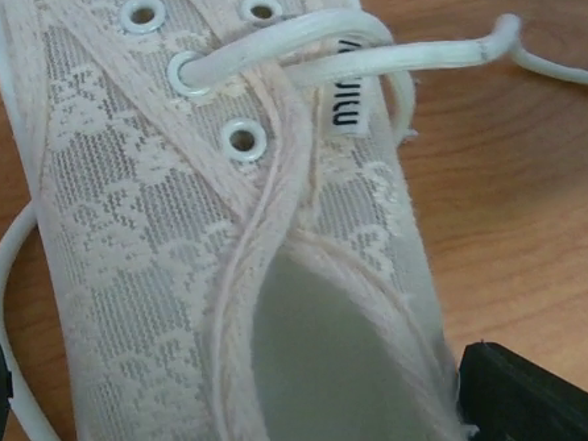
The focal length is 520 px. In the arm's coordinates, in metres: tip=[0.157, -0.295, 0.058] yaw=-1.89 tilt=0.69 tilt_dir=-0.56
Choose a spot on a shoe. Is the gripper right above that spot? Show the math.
Shoe: pixel (187, 55)
Going straight down, the gripper lands at: (232, 376)
Gap right in the image ≈ -0.011 m
Gap up in the image ≈ 0.058 m
Image right, in the arm's axes = (cos(yaw), sin(yaw)) = (cos(-1.89), sin(-1.89)) = (-0.314, -0.949)
Image up, in the arm's axes = (-sin(yaw), cos(yaw)) = (0.949, -0.314)
Move = gap right × image right + gap up × image up = -0.011 × (-0.314, -0.949) + 0.058 × (0.949, -0.314) = (0.058, -0.008) m
New position = tip + move = (0.157, -0.295) + (0.058, -0.008) = (0.215, -0.303) m
Length of the move = √(0.058² + (-0.008)²) = 0.059 m
Lined up (within 0.02 m)? 0.059 ≥ 0.02, so no
